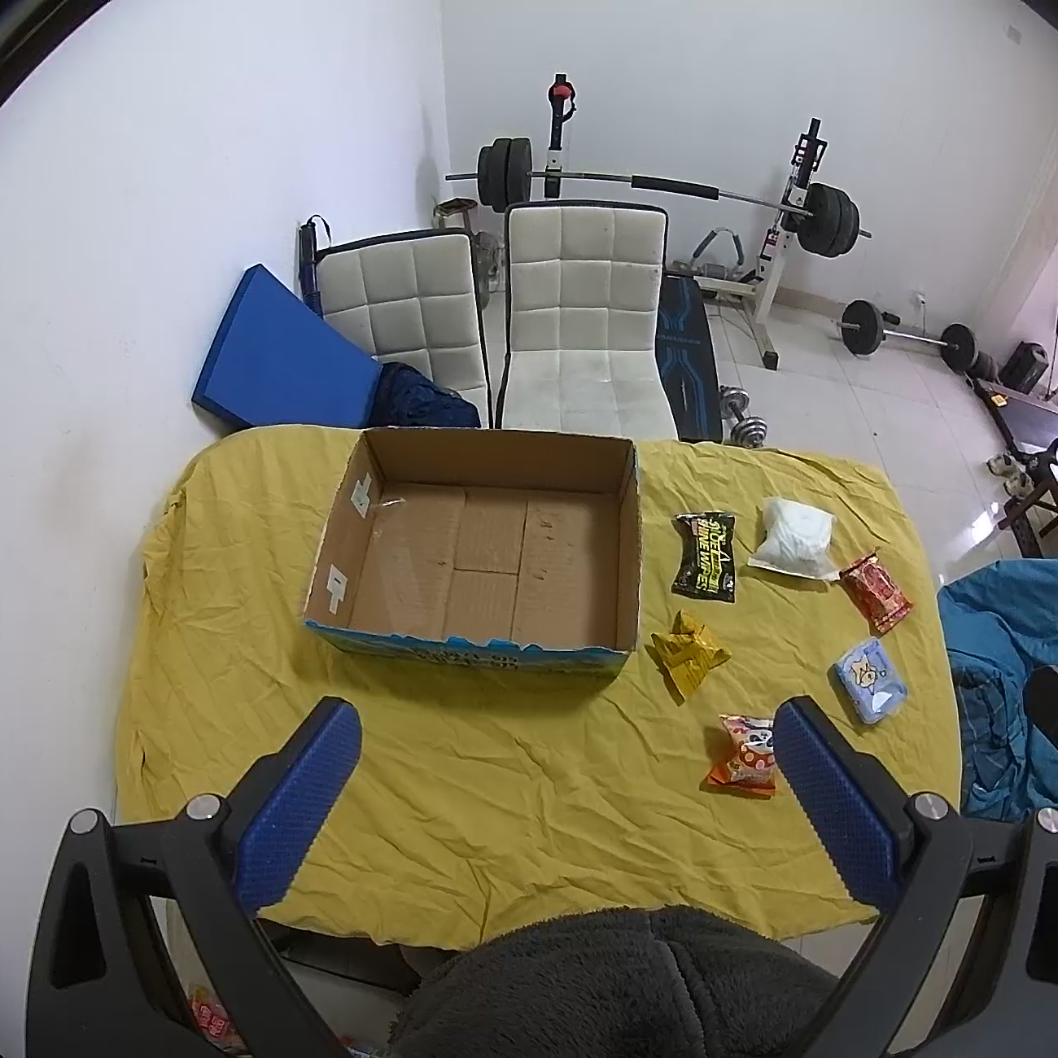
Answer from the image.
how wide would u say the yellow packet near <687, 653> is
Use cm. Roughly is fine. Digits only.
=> 7
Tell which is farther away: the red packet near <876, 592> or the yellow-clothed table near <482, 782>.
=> red packet
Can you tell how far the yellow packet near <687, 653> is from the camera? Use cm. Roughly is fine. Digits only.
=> 51
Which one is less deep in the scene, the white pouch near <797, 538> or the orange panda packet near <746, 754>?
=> orange panda packet
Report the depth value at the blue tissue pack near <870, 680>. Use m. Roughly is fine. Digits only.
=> 0.50
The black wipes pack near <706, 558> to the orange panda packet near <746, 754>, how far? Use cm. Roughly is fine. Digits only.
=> 24
